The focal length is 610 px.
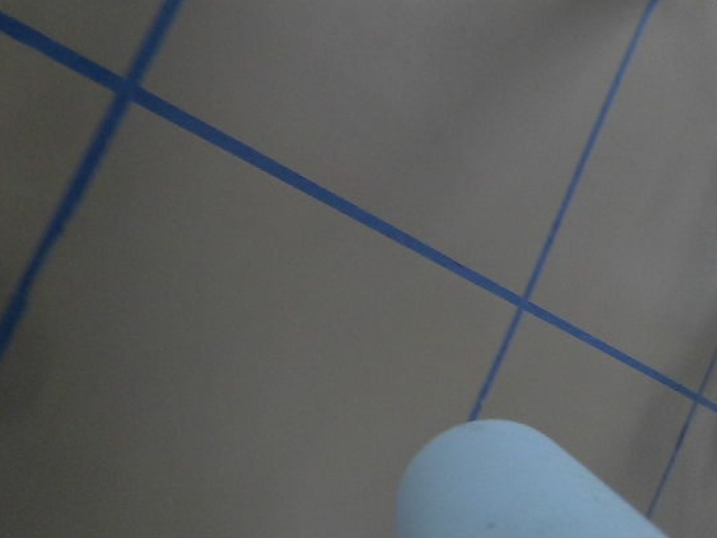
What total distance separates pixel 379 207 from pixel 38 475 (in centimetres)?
29.6

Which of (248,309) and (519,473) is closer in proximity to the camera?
(519,473)

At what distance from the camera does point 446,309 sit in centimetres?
53.4

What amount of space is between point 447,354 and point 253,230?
0.219 meters

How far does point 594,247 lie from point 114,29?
0.484 m

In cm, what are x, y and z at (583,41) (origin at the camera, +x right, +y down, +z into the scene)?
(20.9, -21.1, 56.9)

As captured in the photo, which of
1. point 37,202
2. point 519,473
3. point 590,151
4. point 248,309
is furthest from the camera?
point 590,151

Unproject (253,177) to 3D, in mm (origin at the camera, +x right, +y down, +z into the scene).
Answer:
(-72, -62, 419)

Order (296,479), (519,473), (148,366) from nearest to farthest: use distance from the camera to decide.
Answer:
(519,473) < (148,366) < (296,479)

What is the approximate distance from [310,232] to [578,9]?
333 mm

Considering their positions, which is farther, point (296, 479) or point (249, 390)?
point (296, 479)

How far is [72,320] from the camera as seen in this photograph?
1.222ft

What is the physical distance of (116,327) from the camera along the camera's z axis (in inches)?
15.20

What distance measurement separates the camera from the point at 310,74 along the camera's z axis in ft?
1.406

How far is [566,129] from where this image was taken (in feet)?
1.889

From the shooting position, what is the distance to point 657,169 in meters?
0.662

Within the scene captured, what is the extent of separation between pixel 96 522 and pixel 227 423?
104mm

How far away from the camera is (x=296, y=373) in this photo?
463mm

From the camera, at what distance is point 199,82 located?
0.390 metres

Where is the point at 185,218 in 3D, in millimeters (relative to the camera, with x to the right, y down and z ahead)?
(-113, -33, 399)

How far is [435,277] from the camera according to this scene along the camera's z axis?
0.521 m

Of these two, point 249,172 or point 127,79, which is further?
point 249,172

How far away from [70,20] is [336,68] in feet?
0.568
